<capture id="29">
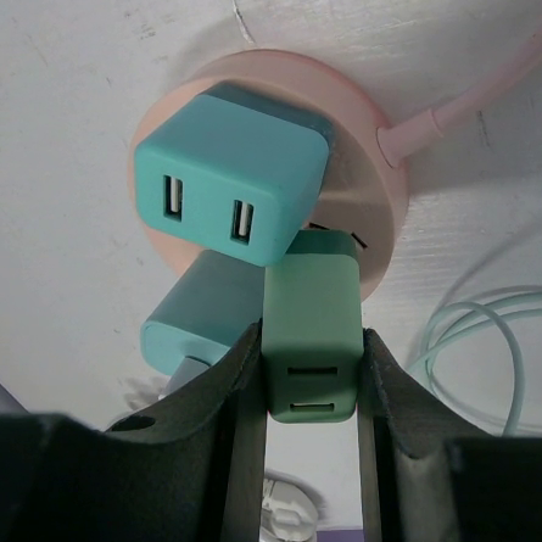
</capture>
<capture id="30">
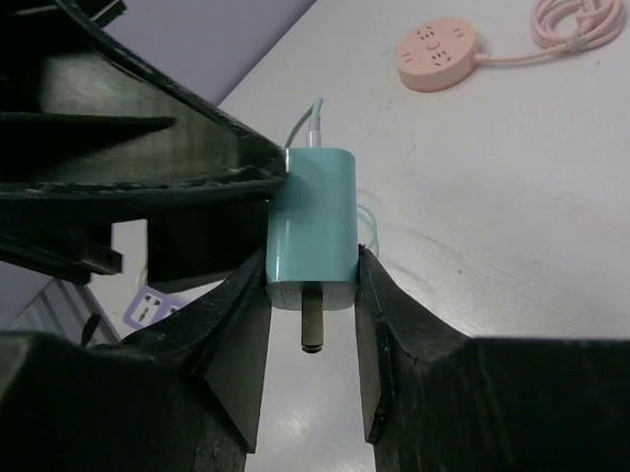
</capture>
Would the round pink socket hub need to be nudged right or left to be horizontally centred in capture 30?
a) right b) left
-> b
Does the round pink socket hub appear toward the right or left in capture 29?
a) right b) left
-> a
